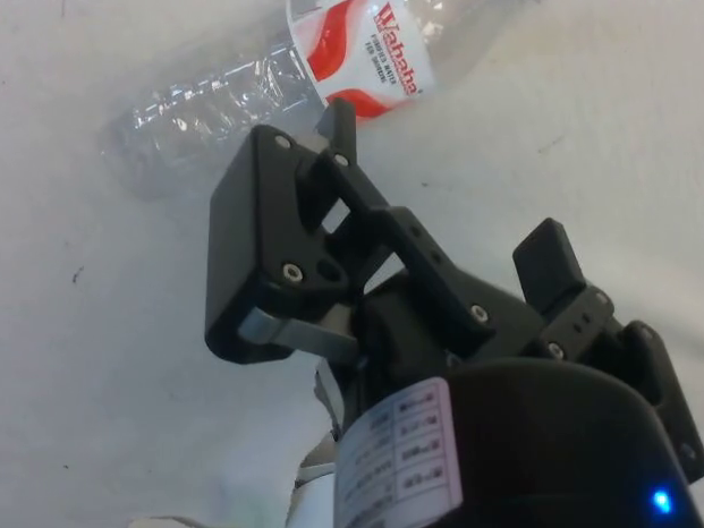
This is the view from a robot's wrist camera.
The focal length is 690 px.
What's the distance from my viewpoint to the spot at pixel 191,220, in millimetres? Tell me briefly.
The spot at pixel 191,220 sits 416 millimetres from the camera.
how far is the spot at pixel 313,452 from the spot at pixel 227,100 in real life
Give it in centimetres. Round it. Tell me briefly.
Straight-line distance, the spot at pixel 227,100 to the spot at pixel 313,452: 31 centimetres.
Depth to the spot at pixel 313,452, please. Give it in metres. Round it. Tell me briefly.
The spot at pixel 313,452 is at a depth of 0.55 metres.
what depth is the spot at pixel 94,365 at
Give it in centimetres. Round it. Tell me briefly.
The depth of the spot at pixel 94,365 is 49 centimetres.
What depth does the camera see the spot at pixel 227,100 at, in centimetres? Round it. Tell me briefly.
Relative to the camera, the spot at pixel 227,100 sits at a depth of 35 centimetres.
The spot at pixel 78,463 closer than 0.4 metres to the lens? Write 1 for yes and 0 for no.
0
